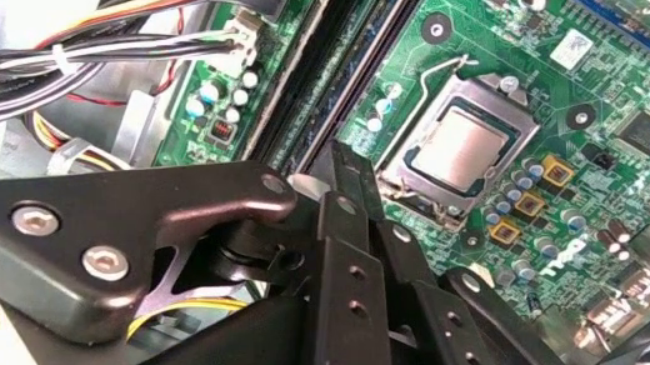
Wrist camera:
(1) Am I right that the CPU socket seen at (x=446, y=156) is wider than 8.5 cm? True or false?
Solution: false
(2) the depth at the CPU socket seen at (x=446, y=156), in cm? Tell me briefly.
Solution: The CPU socket seen at (x=446, y=156) is at a depth of 22 cm.
